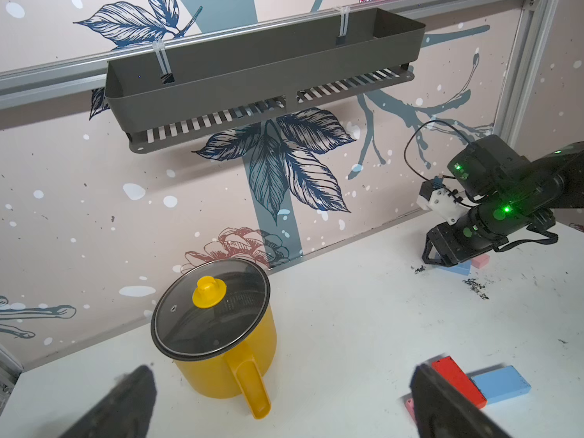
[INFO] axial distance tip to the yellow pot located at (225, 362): 6.1 in
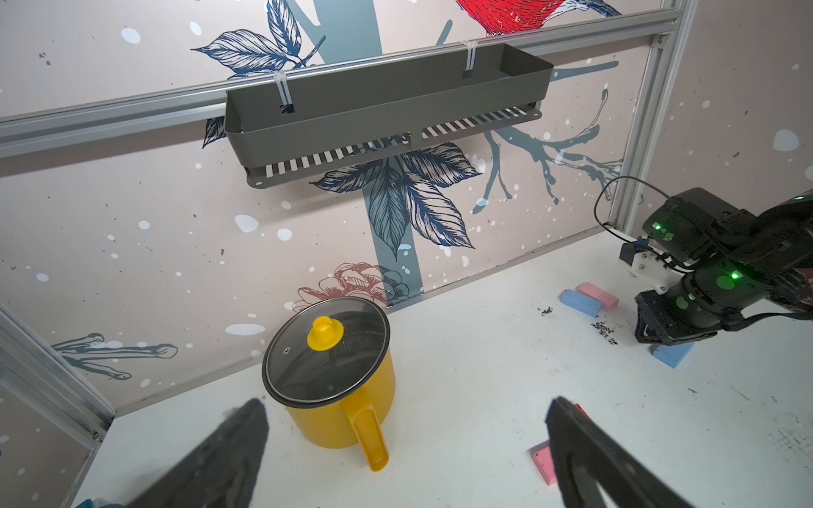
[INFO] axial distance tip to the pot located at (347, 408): 5.7 in
